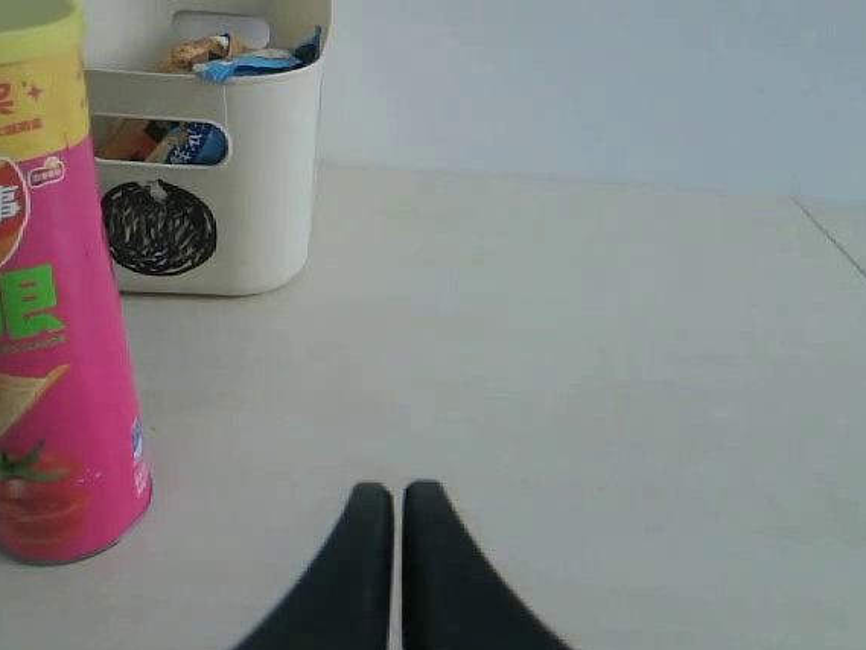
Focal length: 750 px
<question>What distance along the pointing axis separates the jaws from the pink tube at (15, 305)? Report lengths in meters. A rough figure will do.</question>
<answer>Roughly 0.13 meters ahead of the tips.</answer>
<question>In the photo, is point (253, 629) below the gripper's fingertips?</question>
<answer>Yes.</answer>
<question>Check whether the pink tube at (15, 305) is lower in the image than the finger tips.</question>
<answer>No.</answer>
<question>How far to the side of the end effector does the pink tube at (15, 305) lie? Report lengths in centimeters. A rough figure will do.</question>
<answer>12 centimeters left.</answer>
